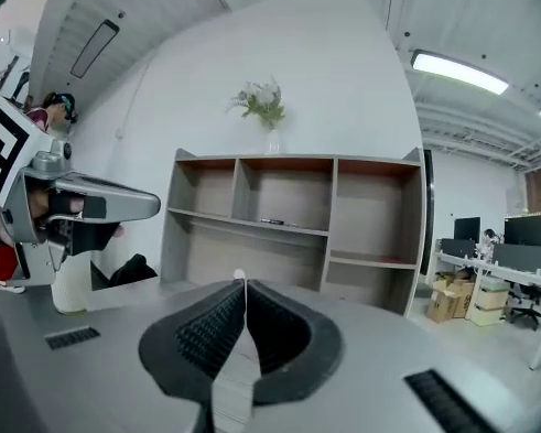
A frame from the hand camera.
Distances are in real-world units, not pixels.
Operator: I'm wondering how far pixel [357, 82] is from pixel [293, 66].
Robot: approx. 0.319 m
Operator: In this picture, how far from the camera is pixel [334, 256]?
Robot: approx. 0.484 m
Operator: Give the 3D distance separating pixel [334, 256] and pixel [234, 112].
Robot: approx. 0.764 m
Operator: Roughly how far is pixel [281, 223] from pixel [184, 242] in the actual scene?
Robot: approx. 0.487 m
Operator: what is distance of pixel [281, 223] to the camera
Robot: approx. 0.615 m
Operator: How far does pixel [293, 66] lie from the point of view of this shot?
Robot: approx. 0.638 m
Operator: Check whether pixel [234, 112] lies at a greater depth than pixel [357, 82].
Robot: yes
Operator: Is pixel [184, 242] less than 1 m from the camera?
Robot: yes
